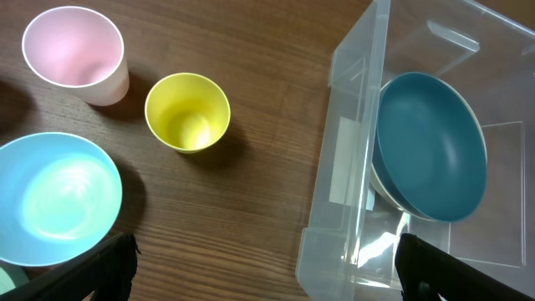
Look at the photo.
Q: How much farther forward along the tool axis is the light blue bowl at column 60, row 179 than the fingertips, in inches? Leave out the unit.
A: 6.7
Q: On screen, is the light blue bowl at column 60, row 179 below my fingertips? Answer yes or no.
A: No
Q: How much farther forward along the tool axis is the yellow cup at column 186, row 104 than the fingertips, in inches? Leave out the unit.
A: 9.2
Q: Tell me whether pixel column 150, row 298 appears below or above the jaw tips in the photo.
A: Below
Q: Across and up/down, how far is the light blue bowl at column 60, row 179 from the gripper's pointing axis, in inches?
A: 8.6 to the left, 3.1 down
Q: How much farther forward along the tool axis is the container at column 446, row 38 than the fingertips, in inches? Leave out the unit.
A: 10.3
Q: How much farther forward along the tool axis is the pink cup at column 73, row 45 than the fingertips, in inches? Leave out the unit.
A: 8.7
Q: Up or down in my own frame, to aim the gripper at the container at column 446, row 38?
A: up
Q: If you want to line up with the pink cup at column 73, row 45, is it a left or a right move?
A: left
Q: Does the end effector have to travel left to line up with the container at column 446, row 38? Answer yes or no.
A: No
